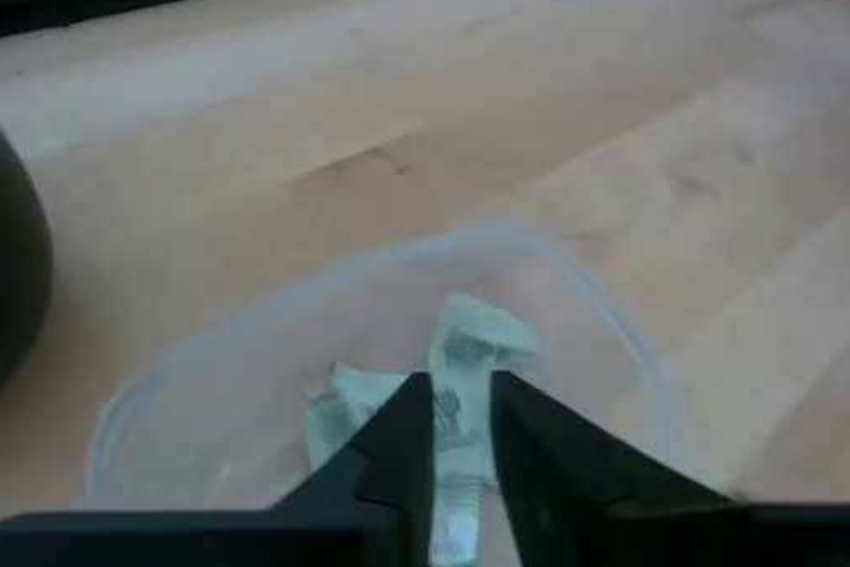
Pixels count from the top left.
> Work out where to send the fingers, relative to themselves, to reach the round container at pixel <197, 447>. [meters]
0.073 m to the left, 0.043 m down, 0.039 m forward
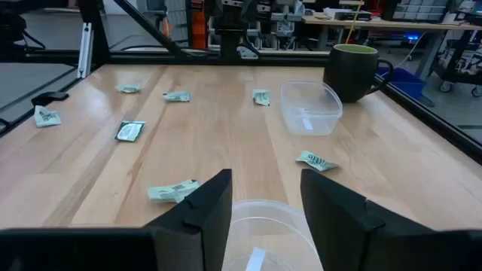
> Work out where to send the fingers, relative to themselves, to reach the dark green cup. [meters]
0.204 m to the right, 0.029 m up, 0.387 m forward
